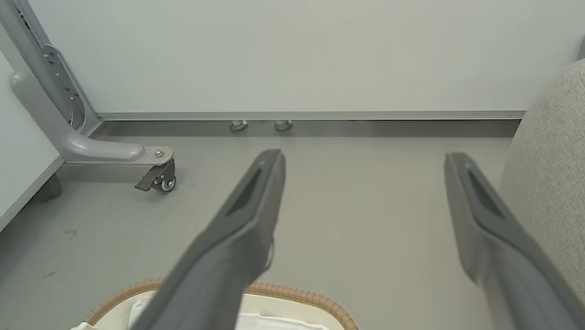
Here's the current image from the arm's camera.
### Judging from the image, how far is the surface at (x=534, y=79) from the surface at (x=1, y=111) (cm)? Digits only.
86.7

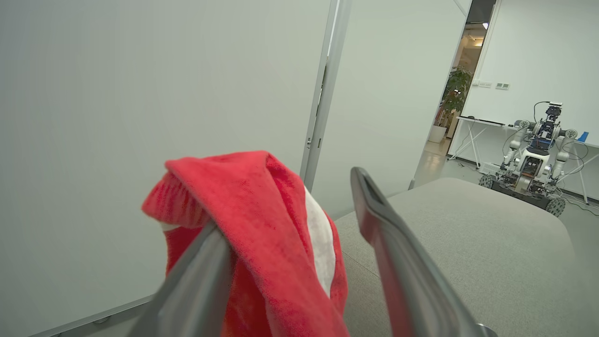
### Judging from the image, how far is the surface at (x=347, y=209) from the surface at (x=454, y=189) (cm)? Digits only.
46.3

